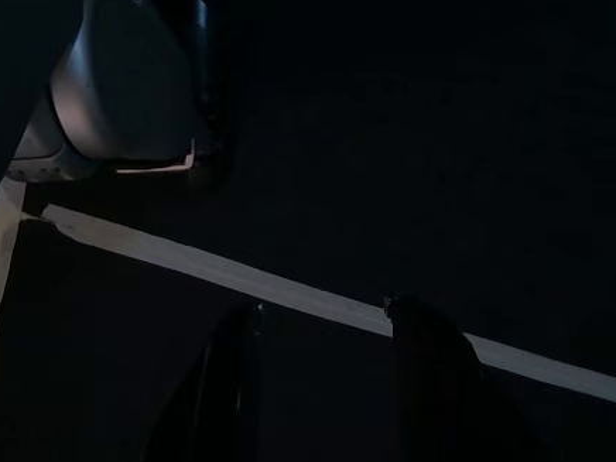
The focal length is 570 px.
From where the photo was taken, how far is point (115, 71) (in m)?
0.181

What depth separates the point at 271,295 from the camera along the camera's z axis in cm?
47.1

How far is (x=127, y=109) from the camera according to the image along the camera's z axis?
0.193m

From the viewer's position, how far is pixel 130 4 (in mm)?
191

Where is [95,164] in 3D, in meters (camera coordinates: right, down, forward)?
(-0.073, -0.023, 0.192)

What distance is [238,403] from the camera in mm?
76

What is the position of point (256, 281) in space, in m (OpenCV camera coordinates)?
(-0.043, 0.042, 0.471)

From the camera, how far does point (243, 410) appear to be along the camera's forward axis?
0.254 feet

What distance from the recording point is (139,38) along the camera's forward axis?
0.653ft

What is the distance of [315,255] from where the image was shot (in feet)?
1.545

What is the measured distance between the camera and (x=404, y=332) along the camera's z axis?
0.097 meters

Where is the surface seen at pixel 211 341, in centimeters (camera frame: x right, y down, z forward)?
(-1.5, 1.7, 8.7)
